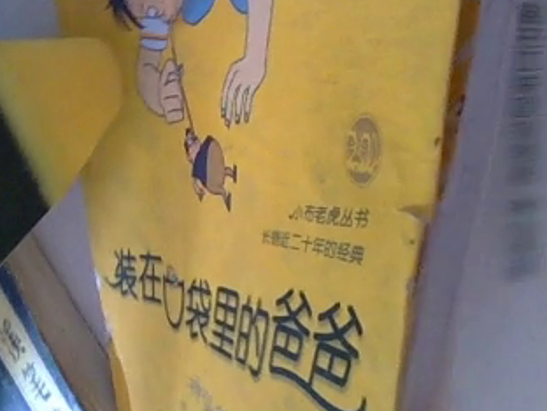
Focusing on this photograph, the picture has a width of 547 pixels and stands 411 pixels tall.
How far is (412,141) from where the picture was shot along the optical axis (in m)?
0.094

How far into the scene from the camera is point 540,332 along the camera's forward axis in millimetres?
152

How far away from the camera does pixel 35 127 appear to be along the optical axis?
13.1 centimetres

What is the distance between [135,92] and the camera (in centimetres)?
16.5

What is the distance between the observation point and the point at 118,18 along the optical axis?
0.551 feet

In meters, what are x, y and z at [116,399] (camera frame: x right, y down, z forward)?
(-0.052, 0.064, 0.224)

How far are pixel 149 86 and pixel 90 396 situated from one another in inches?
4.77

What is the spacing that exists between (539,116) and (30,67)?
0.097 meters

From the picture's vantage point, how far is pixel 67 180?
0.137 meters

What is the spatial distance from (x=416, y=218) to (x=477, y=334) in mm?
73

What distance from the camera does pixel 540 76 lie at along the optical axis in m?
0.131

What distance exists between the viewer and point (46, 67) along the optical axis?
0.135 meters

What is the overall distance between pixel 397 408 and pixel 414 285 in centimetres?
1.9

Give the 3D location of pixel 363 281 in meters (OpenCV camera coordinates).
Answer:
(0.013, 0.011, 0.105)

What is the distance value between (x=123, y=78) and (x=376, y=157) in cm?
9.1

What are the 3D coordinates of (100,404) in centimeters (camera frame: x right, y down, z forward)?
(-5.9, 6.8, 23.0)

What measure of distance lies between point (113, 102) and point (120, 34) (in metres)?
0.025

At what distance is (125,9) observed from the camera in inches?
6.49
